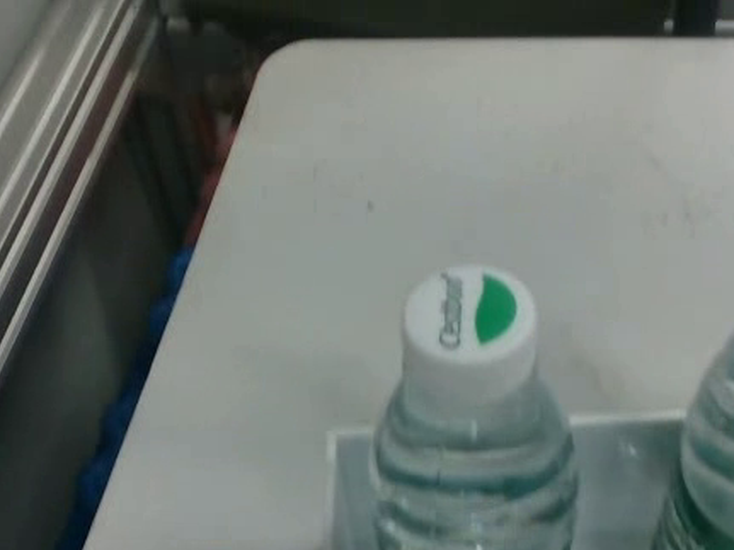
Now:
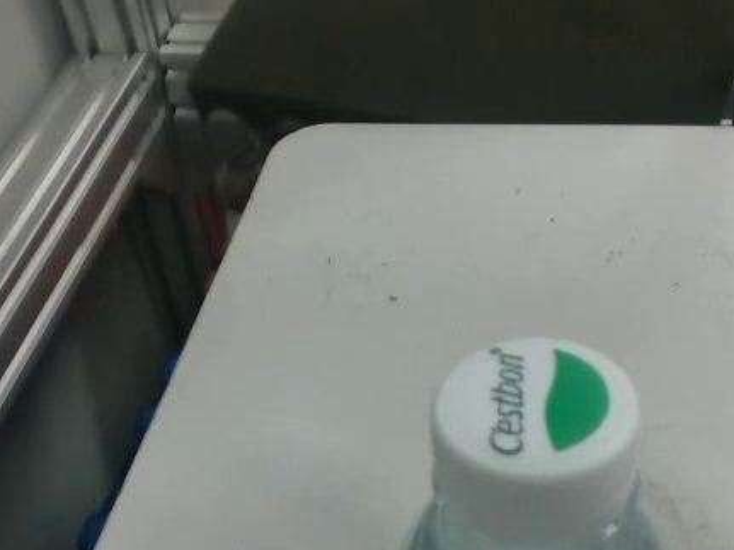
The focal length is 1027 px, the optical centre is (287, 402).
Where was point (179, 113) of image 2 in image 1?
[171, 23]
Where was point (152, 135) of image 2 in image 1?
[147, 45]
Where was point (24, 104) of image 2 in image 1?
[29, 21]
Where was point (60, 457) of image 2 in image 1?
[77, 349]
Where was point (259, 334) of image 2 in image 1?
[258, 240]
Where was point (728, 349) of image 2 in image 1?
[650, 244]
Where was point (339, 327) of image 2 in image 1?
[326, 232]
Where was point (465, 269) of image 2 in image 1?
[434, 178]
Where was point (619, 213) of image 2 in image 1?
[566, 124]
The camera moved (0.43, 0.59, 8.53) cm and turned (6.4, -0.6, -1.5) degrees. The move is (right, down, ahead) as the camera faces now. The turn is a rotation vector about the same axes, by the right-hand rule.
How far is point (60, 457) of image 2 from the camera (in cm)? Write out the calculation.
In image 1: (77, 349)
Lens distortion: small
Without the rotation = (77, 349) rotated by (-6.4, 0.6, 1.5) degrees = (88, 458)
Disparity in x = 88 - 60 = 28 px
Pixels from centre = 88 - 287 = -199 px
Depth = (focal length · move right - pixels from centre · move ahead) / disparity = (1027 · 0.43 - (-199) · 8.53) / 28 = (441.61 - (-1697.47)) / 28 = 2139.08 / 28 = 76.4 cm
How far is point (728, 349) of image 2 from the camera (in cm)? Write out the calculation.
In image 1: (650, 244)
Lens distortion: small
Without the rotation = (650, 244) rotated by (-6.4, 0.6, 1.5) degrees = (661, 369)
Disparity in x = 661 - 728 = -67 px
Pixels from centre = 661 - 287 = 374 px
Depth = (focal length · move right - pixels from centre · move ahead) / disparity = (1027 · 0.43 - 374 · 8.53) / (-67) = (441.61 - 3190.22) / (-67) = -2748.61 / (-67) = 41.0 cm
